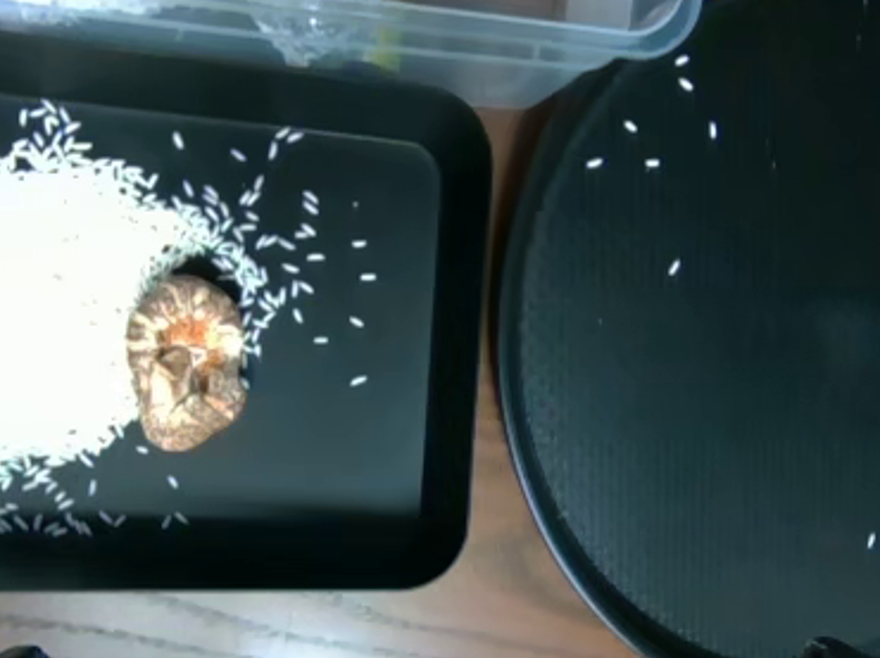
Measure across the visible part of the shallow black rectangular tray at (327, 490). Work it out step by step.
True span ≈ 19.5 cm
Edge pixels: (73, 41), (73, 587)
Apparent span = 587 - 41 = 546 px
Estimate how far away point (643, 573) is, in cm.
35.7
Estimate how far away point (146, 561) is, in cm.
30.4
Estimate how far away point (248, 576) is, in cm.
30.2
